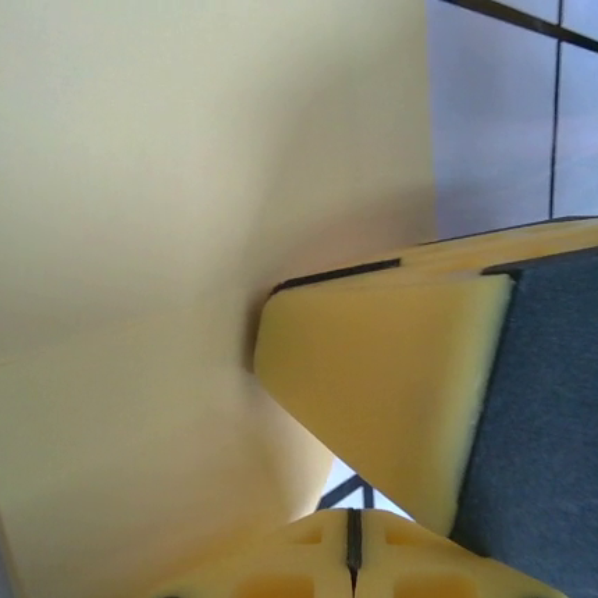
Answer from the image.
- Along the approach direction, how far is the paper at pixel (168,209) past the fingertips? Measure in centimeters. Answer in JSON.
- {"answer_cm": 0.7}
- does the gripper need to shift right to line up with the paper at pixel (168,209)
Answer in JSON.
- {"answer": false}
